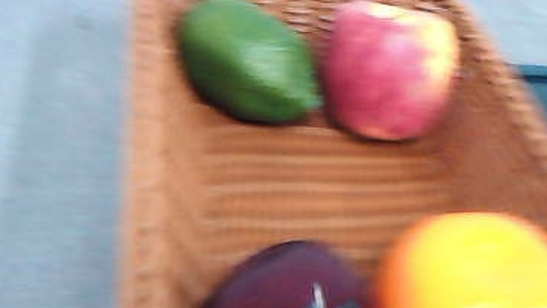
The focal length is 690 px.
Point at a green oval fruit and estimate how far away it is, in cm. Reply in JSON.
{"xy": [250, 62], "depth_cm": 35.0}
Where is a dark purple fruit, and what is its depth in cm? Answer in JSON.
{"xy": [265, 305], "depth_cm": 22.4}
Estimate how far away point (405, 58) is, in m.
0.344
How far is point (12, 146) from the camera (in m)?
0.355
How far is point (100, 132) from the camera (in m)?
0.373
